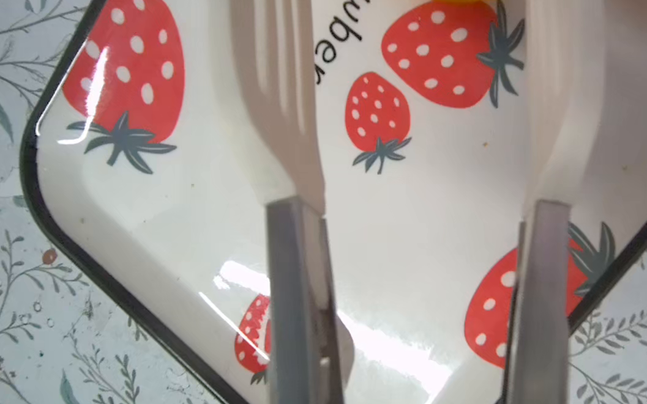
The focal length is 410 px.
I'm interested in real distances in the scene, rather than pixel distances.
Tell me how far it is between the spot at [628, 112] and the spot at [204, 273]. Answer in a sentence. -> The estimated distance from the spot at [204, 273] to the spot at [628, 112] is 22.1 cm.
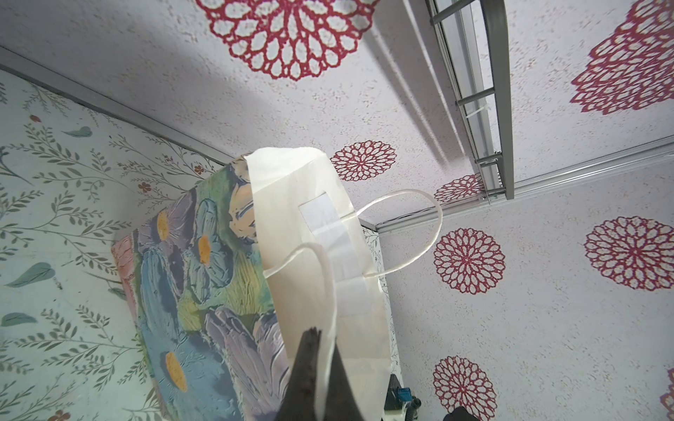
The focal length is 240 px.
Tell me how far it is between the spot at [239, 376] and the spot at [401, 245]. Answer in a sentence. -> The estimated distance from the spot at [401, 245] to the spot at [239, 376] is 91.7 cm.
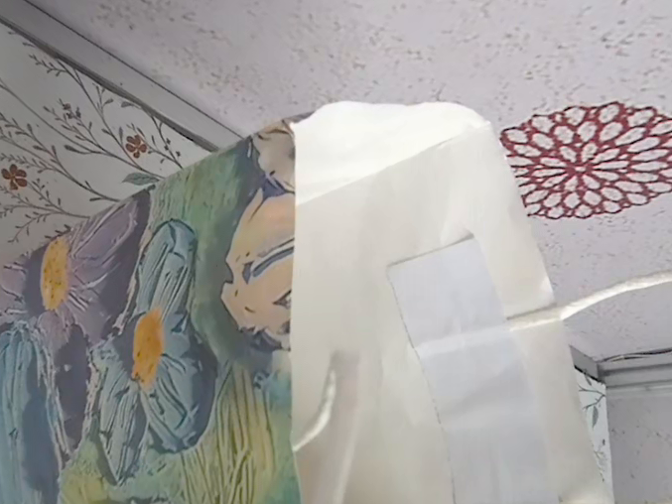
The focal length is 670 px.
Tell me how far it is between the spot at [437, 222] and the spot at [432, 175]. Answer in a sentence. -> The estimated distance from the spot at [432, 175] to the spot at [437, 222] is 1.8 cm.
